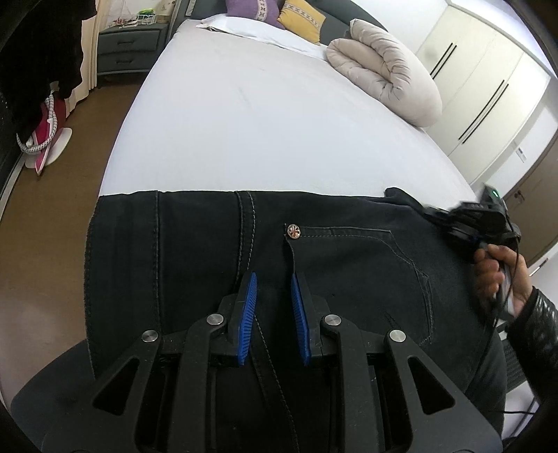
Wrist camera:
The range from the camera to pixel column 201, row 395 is 4.2 centimeters.
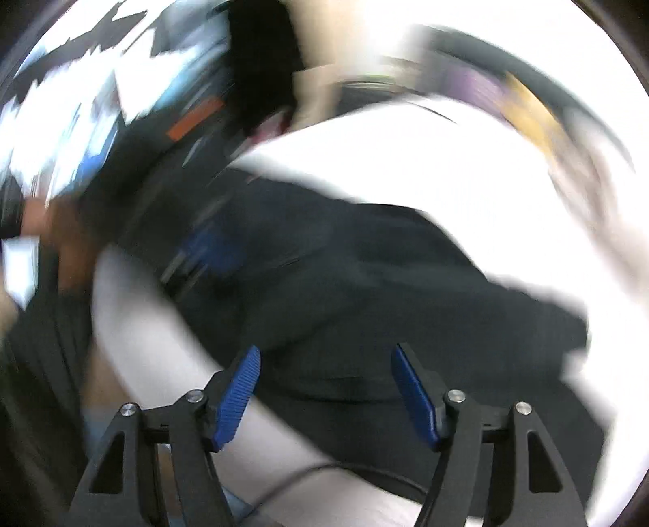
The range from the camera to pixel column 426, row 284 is 19.0 centimeters.
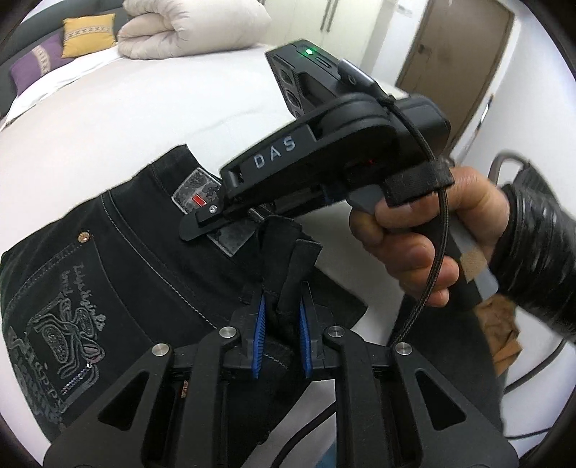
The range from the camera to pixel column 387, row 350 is 7.0 centimeters.
